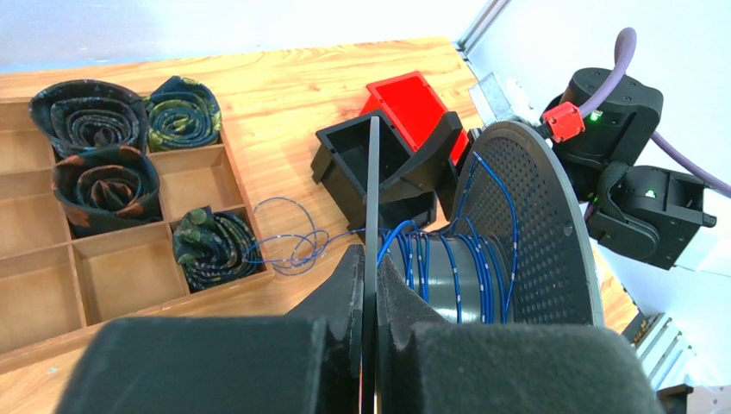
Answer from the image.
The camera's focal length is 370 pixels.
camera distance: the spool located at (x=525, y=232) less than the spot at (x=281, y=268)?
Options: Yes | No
Yes
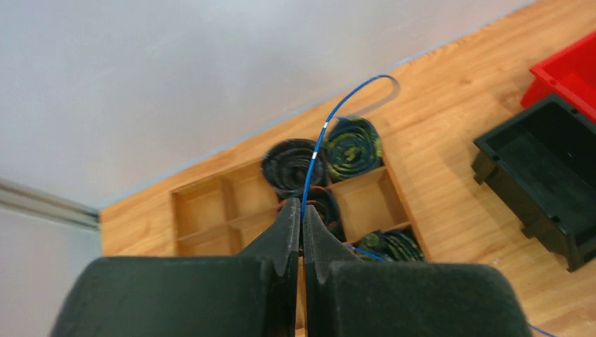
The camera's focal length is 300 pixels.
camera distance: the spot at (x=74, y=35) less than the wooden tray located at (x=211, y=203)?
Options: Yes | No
Yes
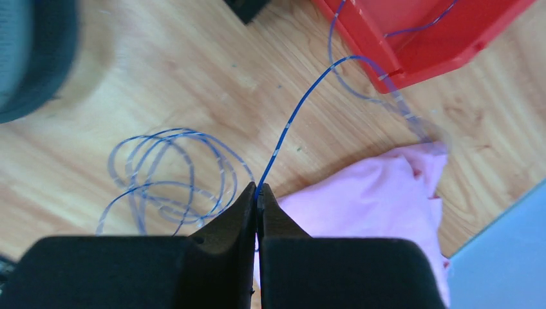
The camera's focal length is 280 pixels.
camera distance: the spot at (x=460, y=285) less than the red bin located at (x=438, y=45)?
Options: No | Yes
No
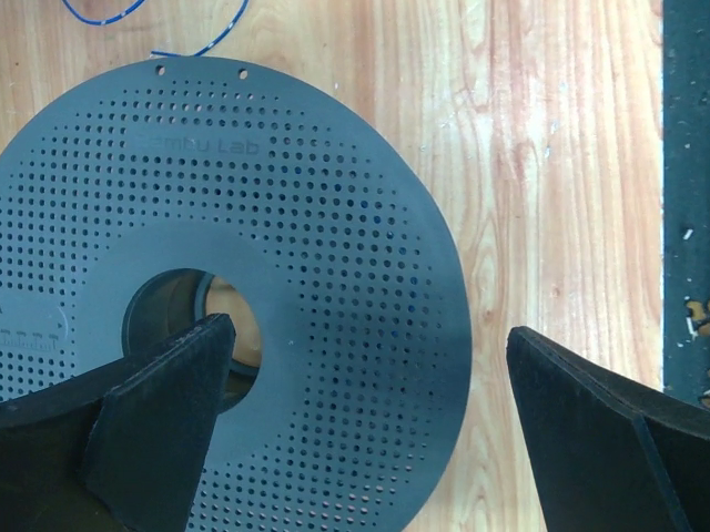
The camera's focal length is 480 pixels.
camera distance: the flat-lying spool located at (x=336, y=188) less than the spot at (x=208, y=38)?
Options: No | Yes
Yes
